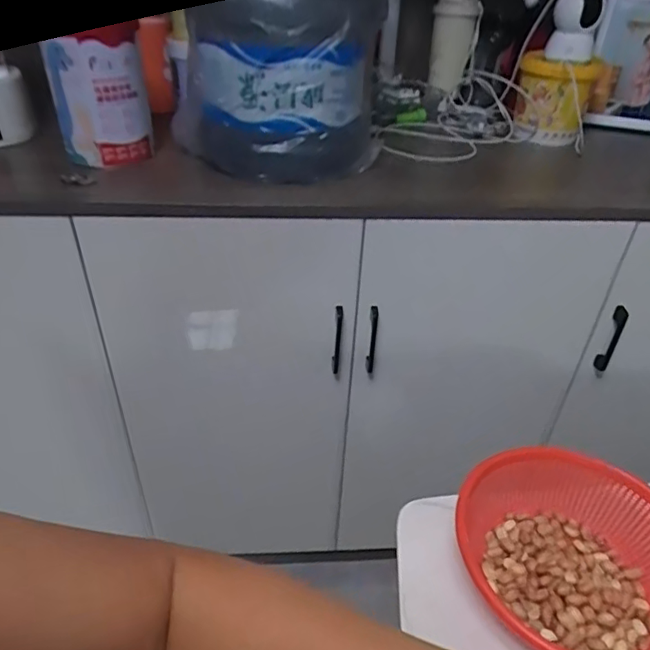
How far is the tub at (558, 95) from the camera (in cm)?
92.3
